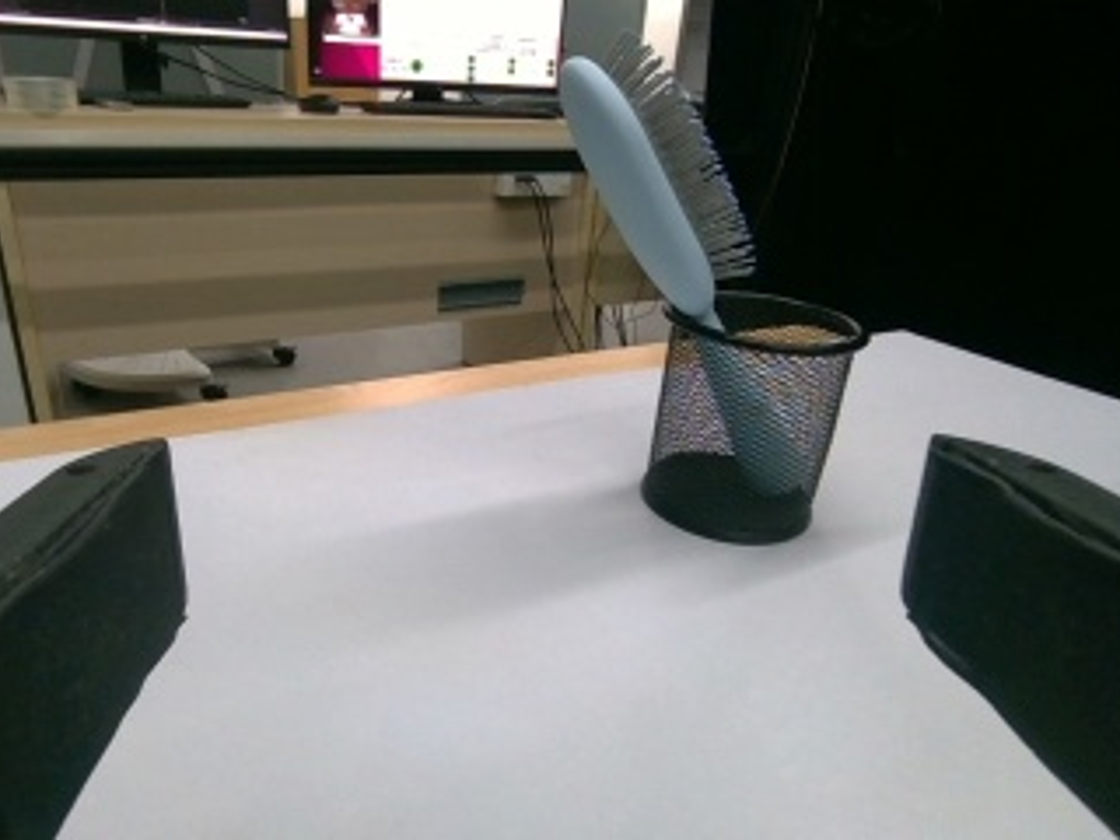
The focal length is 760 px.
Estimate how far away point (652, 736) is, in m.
0.243
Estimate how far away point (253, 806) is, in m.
0.214
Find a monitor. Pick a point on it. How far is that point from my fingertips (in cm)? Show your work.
Where the fingertips would meet: at (524, 470), depth ~ 11.4 cm
Monitor: at (425, 47), depth ~ 173.5 cm
Forward = object depth - fingertip depth = 173.5 - 11.4 = 162.1 cm
Right of the fingertips ~ -9.0 cm
Down from the fingertips ~ -86.3 cm
Total distance = sqrt(forward**2 + right**2 + down**2) = sqrt(162.1**2 + (-9.0)**2 + (-86.3)**2) = 183.9 cm
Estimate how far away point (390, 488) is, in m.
0.385
